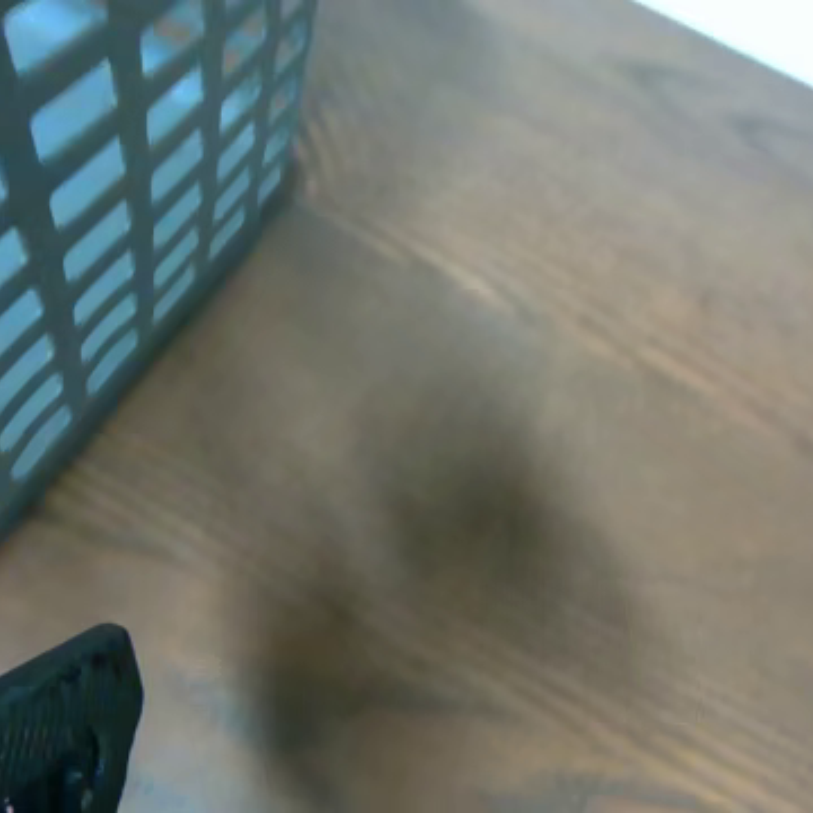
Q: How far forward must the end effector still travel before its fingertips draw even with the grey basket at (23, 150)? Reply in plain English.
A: The grey basket at (23, 150) lies ahead of the gripper tips, along the gripper axis, by 9.2 cm.
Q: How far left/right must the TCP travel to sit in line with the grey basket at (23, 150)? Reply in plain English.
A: The left/right gap between the gripper fingers and the grey basket at (23, 150) measures 9.8 cm to the left.
